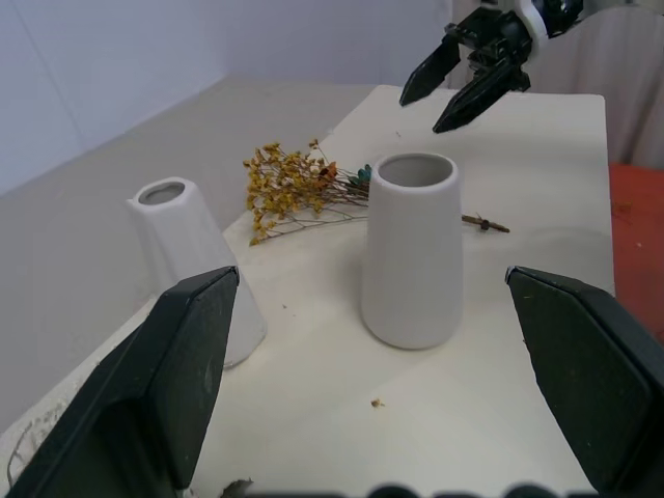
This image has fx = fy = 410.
Which of these two is further from the camera: the surface at x=560, y=397, the surface at x=466, y=317?
The surface at x=466, y=317.
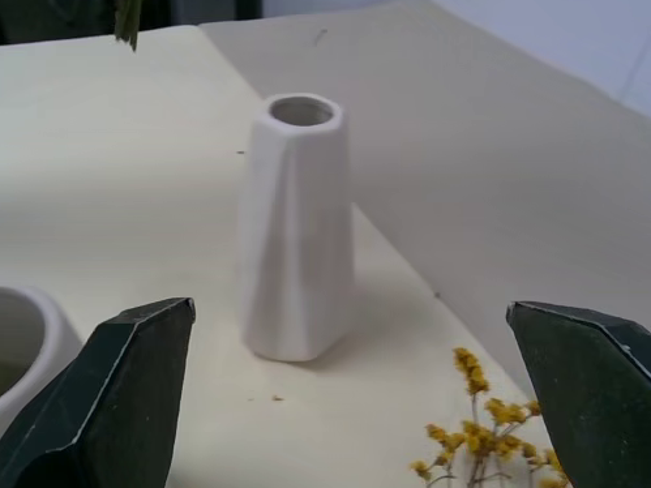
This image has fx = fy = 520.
Which of these two is further from the camera: the surface at x=183, y=356, the surface at x=55, y=325?
The surface at x=55, y=325.
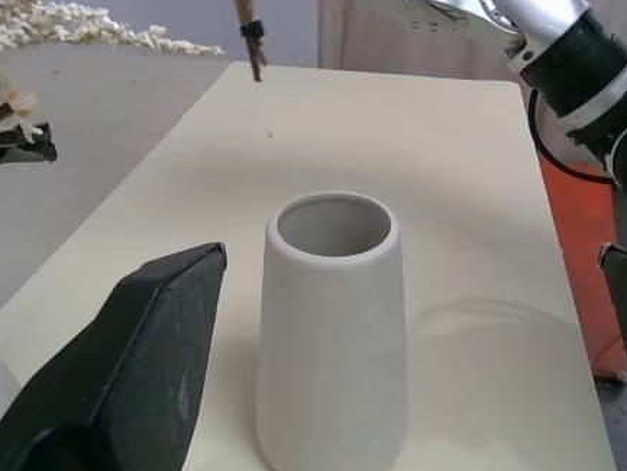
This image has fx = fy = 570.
Which of these two is further from the camera: the surface at x=65, y=238, the surface at x=378, y=367?
The surface at x=65, y=238.
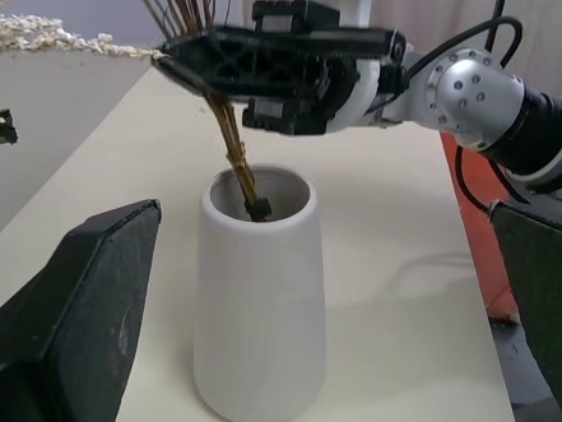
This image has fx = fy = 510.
Which of these two is further from the camera: the surface at x=18, y=323, the surface at x=455, y=256?
The surface at x=455, y=256.
